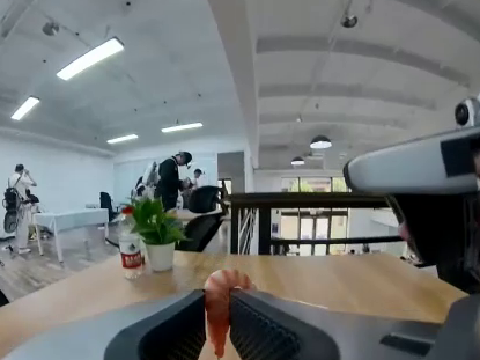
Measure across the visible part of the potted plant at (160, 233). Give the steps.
Physical span ≈ 22.2 cm
Edge pixels: (143, 199), (173, 258)
Span in pixels = √((173 - 143)² + (258 - 199)²) = 66 px
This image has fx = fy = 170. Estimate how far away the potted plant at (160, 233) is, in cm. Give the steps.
Distance from the camera = focal length × physical span / span in pixels = 170 × 22.2 / 66 = 57.2 cm
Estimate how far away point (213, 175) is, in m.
5.762
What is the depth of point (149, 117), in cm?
526.1
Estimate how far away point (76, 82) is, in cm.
279.4
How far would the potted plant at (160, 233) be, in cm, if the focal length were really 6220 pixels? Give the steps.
Distance from the camera = focal length × physical span / span in pixels = 6220 × 22.2 / 66 = 2092.2 cm
